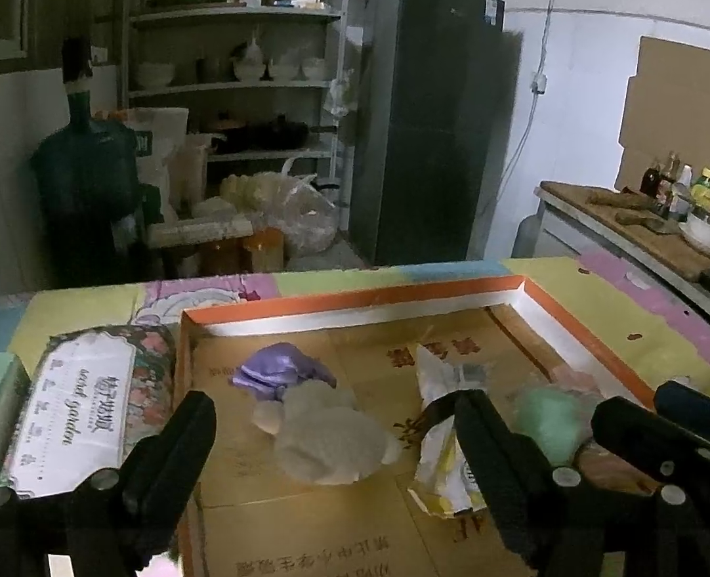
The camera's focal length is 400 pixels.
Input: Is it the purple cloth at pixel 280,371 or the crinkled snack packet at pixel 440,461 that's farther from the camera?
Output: The purple cloth.
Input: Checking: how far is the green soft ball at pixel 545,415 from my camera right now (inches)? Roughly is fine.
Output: Approx. 8 inches.
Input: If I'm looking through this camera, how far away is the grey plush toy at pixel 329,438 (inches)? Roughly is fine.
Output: Approx. 7 inches.
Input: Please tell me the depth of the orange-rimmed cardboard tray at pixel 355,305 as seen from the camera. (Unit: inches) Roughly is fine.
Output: Approx. 12 inches.
